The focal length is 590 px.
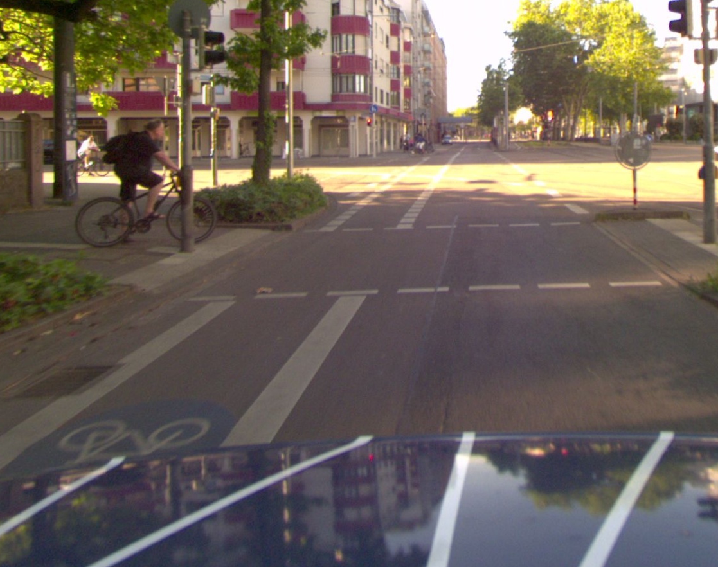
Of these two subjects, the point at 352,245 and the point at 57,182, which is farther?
the point at 57,182

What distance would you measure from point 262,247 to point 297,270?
1.77 meters

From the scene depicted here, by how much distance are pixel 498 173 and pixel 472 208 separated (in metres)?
9.44

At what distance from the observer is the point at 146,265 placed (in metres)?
8.42

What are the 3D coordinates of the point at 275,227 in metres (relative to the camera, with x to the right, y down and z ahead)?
(-1.39, -1.02, 10.84)

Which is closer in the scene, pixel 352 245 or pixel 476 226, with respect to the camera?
pixel 352 245

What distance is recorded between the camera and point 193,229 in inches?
360

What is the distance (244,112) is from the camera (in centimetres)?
4184

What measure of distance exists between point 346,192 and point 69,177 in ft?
22.5

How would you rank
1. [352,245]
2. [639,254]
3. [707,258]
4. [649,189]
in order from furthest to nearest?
[649,189] → [352,245] → [639,254] → [707,258]

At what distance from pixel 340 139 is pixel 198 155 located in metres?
10.6

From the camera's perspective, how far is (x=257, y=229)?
10.7 meters

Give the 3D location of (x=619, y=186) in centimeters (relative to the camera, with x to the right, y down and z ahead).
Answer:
(762, -264, 1593)

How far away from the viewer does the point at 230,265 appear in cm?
854

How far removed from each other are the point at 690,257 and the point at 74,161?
12.3m

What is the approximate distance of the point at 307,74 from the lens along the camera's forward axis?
134 feet

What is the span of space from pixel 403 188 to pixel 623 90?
1869 inches

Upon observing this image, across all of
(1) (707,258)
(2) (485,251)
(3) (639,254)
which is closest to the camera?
(1) (707,258)

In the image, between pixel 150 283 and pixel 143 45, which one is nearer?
pixel 150 283

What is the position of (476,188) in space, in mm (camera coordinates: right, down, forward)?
(3472, -2664, 16778)

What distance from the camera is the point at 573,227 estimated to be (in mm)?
9701

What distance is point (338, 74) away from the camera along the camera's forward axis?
132 ft

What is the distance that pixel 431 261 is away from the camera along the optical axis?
7923mm
